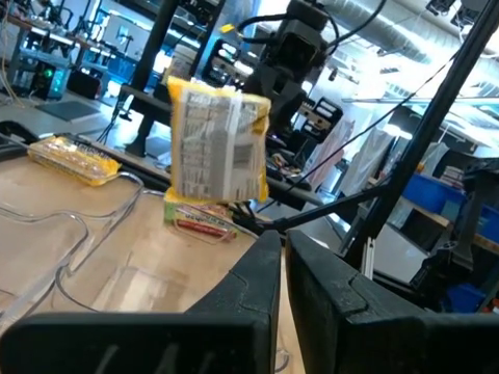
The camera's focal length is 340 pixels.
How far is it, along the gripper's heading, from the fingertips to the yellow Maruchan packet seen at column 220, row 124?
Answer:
24.3 centimetres
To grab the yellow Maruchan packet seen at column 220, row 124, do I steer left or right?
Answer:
Left
